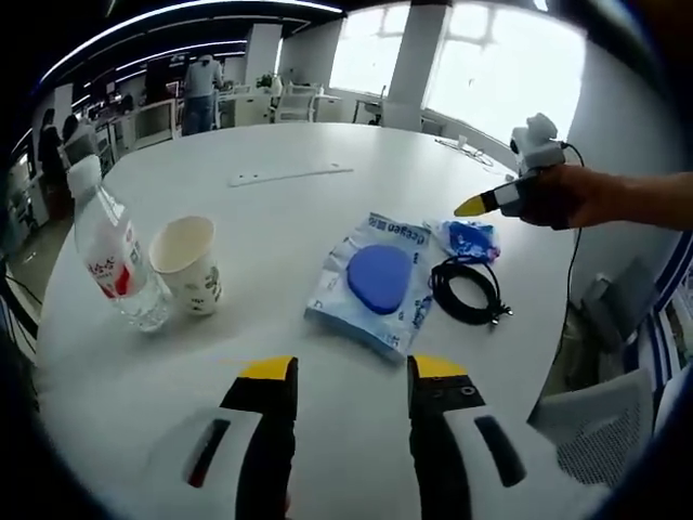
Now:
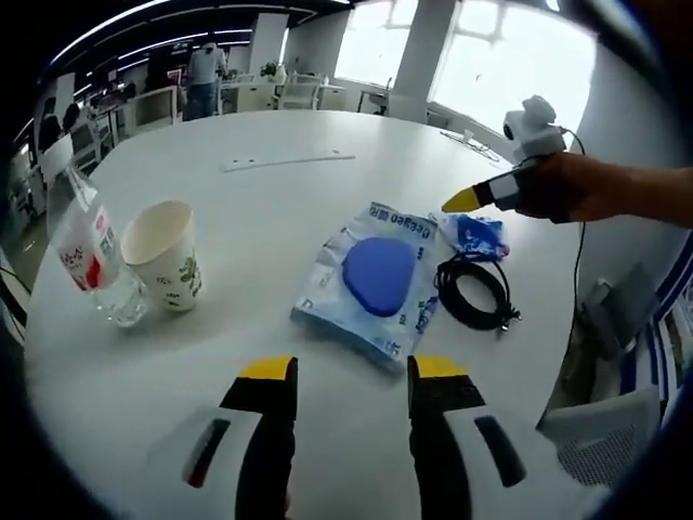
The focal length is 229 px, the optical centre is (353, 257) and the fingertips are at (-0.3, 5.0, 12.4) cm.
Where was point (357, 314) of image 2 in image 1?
[361, 312]
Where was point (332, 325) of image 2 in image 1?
[341, 321]
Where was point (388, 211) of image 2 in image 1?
[385, 221]
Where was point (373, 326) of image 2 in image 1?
[375, 322]
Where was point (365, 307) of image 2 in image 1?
[368, 306]
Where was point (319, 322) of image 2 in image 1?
[330, 319]
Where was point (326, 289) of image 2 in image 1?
[333, 292]
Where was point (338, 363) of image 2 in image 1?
[346, 355]
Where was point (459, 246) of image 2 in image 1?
[451, 250]
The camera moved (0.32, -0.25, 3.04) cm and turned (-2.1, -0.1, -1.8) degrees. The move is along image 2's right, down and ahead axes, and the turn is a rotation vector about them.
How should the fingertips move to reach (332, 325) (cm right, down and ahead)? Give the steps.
Same point in image 1: (341, 321)
Lens distortion: small
Without the rotation = (341, 321) rotated by (2.1, 0.1, 1.8) degrees = (340, 312)
Parallax in y = 312 − 325 = -13 px
Pixels from centre = 312 − 257 = 55 px
Depth = (focal length × move down − pixels from centre × move ahead) / parallax = (229 × (-0.25) − 55 × 3.04) / (-13) = (-57.25 − 167.2) / (-13) = -224.45 / (-13) = 17.3 cm
Right of the camera = (x − centre x) × depth / focal length = (332 − 353) × 17.3 / 229 = -1.6 cm
Down from the camera = (y − centre y) × depth / focal length = (325 − 257) × 17.3 / 229 = 5.1 cm
Offset = (right, down, depth) − fingertips = (-1.6, 5.1, 17.3) − (-0.3, 5.0, 12.4) = (-1.3, 0.1, 4.9) cm
Between the fingers? no
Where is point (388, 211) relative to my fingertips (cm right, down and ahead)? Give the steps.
Same point in image 1: (385, 221)
Lens distortion: small
Without the rotation = (385, 221) rotated by (2.1, 0.1, 1.8) degrees = (387, 213)
Parallax in y = 213 − 211 = 2 px, too small to triangulate
Estimated depth ≈ 30.4 cm
Right of the camera ≈ 4.8 cm
Down from the camera ≈ -6.2 cm
Offset = (right, down, depth) − fingertips = (4.8, -6.2, 30.4) − (-0.3, 5.0, 12.4) = (5.1, -11.2, 18.0) cm
Between the fingers? no
